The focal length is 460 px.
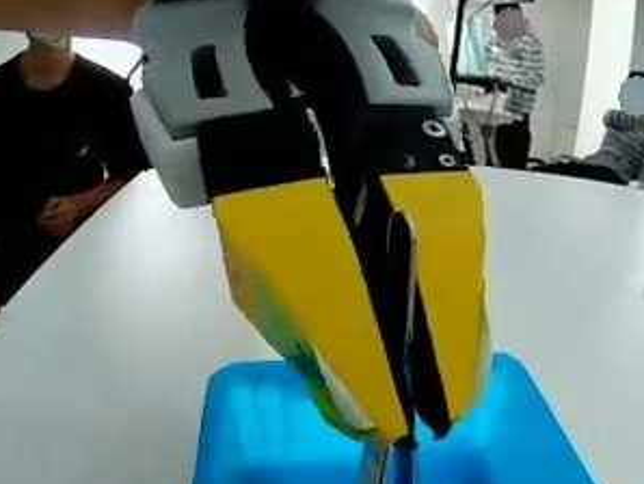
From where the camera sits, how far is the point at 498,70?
6.281 ft

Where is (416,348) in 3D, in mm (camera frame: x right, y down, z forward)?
(16, 18, 73)

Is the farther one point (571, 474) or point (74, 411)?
point (74, 411)

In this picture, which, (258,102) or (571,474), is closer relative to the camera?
(258,102)

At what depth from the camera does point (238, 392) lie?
0.16 metres

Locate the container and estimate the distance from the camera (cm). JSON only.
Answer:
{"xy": [243, 469], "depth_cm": 16.3}

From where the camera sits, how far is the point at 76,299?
329 mm

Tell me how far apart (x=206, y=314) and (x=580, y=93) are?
4662 millimetres

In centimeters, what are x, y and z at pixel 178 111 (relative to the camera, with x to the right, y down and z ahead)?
(-3.1, -2.9, 9.2)

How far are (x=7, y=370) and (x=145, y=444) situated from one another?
0.14 meters

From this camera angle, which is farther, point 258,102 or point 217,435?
point 217,435

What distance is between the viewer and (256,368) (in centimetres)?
16.4

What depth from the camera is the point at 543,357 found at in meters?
0.25

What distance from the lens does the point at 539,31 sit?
3.70 metres

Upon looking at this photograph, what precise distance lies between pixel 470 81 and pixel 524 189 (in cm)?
130.7

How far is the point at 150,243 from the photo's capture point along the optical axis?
428 millimetres

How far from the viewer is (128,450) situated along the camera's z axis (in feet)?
0.61

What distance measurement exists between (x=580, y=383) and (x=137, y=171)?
1110 millimetres
